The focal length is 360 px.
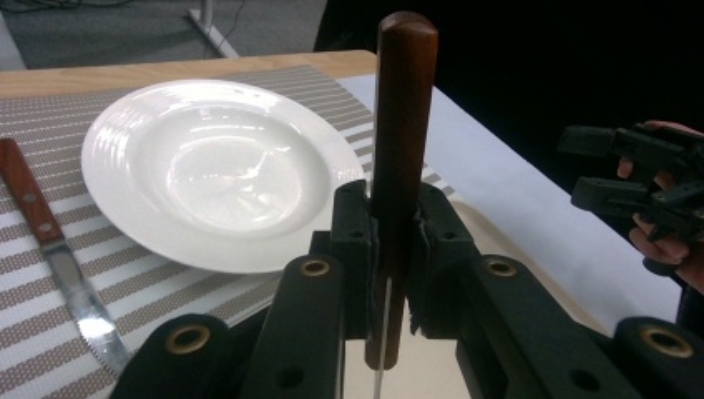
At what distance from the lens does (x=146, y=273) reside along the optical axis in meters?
0.236

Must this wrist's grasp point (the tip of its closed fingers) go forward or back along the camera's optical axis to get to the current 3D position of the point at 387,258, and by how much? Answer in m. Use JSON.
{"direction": "back", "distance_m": 0.024}

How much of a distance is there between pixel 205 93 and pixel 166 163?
3.24 inches

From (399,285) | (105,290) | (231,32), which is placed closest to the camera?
(399,285)

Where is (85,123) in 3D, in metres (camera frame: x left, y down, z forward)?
(0.224, -0.064, 0.301)

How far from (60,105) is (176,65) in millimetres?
151

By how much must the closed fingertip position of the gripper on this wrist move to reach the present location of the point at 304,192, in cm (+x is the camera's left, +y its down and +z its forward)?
(5.2, -1.5, 21.1)

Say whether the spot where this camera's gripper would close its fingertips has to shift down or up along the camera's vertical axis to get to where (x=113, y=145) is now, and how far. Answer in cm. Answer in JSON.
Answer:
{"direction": "up", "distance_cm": 4.7}

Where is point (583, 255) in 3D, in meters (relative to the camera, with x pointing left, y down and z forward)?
(-0.281, 0.067, 0.434)

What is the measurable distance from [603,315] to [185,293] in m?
0.400

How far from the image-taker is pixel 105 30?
143.1cm

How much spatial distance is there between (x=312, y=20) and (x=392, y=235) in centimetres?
245.0

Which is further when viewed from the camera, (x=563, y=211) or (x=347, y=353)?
(x=563, y=211)

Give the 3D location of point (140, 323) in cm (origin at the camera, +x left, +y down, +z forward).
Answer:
(12.8, 7.4, 21.6)

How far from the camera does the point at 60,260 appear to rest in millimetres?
219

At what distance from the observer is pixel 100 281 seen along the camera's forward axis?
22.2cm

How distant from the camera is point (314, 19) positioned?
2275 millimetres

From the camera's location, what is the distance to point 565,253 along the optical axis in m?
0.422

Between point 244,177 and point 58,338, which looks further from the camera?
point 244,177

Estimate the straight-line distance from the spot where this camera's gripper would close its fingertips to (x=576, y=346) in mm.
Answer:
67

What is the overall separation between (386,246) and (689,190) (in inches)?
10.30

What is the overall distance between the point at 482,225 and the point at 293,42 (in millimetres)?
1864

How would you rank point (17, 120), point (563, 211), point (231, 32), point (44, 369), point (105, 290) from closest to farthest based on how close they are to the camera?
point (44, 369) < point (105, 290) < point (17, 120) < point (563, 211) < point (231, 32)

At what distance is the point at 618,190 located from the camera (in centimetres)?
24.2

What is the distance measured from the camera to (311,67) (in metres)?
0.526

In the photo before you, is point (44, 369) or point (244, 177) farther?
point (244, 177)

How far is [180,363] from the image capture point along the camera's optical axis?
0.052 metres
